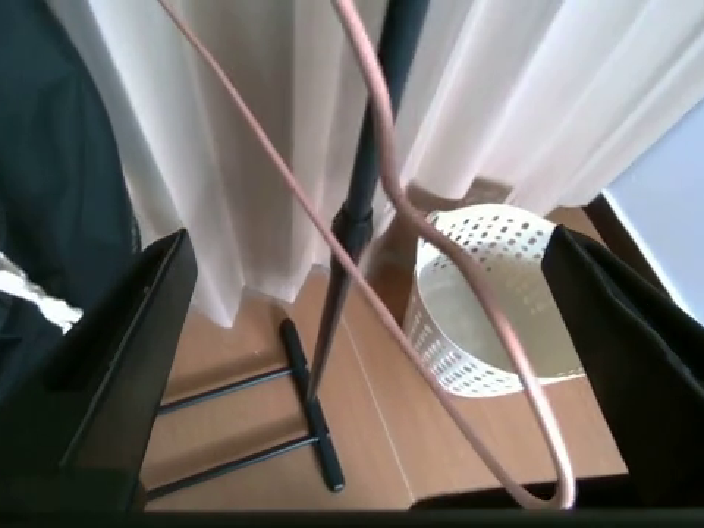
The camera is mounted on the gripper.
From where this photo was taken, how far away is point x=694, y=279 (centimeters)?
121.1 centimeters
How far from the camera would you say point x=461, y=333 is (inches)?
48.3 inches
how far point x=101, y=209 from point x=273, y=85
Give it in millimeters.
248 millimeters
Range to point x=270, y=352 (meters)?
1.131 meters
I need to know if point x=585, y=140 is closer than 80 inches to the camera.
yes
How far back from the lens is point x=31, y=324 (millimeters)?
299 millimeters
